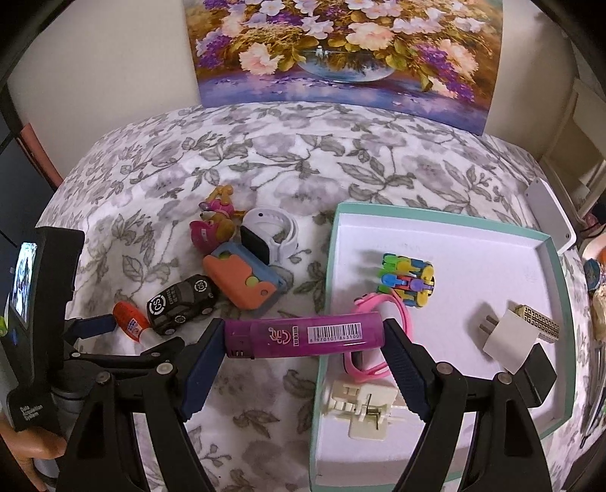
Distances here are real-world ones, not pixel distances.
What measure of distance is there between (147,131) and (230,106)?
0.217 meters

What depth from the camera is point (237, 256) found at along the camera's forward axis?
0.631ft

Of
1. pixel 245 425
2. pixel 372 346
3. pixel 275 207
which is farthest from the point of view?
pixel 275 207

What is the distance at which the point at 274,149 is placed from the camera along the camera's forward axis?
0.282m

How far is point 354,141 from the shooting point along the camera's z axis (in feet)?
0.907

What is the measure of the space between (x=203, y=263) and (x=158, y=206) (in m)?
0.147

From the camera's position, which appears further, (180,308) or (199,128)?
(199,128)

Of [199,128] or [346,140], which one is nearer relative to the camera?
[346,140]

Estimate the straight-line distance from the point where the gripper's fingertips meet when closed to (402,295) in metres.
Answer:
0.077

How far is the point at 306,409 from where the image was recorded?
0.487 feet

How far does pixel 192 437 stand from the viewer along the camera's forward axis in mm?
136

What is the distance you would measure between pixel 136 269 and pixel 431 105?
51.7 cm

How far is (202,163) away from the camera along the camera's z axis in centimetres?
28.6

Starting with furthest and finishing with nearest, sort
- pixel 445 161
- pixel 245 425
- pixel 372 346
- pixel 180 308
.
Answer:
pixel 445 161 > pixel 180 308 > pixel 245 425 > pixel 372 346

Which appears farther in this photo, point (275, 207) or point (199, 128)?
point (199, 128)

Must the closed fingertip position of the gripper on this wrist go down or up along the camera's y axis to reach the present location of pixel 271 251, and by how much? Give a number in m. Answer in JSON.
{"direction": "up", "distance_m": 0.044}

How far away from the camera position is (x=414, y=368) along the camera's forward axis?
0.074 metres

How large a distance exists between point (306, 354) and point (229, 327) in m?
0.040

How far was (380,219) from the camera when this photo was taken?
206mm

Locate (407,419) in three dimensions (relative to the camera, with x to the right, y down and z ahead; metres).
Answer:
(0.081, 0.122, 0.134)

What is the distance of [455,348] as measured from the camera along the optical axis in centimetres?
15.4

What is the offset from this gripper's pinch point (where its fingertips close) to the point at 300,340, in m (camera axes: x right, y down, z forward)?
(-0.002, 0.001, -0.024)

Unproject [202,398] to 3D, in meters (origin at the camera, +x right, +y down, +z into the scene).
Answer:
(-0.039, 0.053, 0.073)

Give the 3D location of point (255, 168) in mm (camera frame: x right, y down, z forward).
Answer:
(-58, -113, 267)

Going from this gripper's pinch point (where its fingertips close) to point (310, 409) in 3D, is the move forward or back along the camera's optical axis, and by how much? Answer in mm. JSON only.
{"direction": "forward", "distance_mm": 19}

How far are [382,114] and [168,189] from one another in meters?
0.365

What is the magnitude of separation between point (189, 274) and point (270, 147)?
194mm
